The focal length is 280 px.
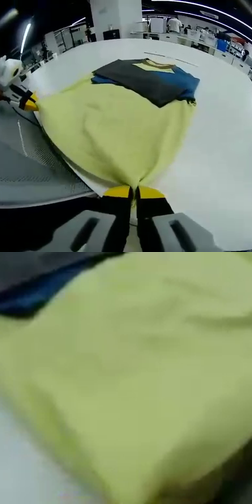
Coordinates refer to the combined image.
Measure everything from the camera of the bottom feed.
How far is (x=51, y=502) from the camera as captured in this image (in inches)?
5.57

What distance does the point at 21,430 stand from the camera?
0.541 ft

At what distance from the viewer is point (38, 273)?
24.5 centimetres

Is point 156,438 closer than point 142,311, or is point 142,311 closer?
point 156,438

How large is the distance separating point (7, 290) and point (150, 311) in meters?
0.134

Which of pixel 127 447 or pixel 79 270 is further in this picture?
pixel 79 270

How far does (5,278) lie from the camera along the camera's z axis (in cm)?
24.1

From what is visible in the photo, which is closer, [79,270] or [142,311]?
[142,311]

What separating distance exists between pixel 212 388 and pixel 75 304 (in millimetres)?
129

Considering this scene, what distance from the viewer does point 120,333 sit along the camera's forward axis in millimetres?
203

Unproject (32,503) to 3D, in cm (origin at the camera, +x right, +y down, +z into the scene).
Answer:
(-5.4, 7.1, 14.0)

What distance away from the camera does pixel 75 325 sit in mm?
208

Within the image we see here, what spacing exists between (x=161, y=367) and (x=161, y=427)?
0.049 metres

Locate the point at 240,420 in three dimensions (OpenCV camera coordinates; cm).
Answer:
(6.8, 2.5, 15.3)

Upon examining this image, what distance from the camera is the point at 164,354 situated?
0.628 ft

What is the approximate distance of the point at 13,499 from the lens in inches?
5.53

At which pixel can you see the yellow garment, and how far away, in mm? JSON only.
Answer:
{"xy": [157, 358], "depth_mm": 189}
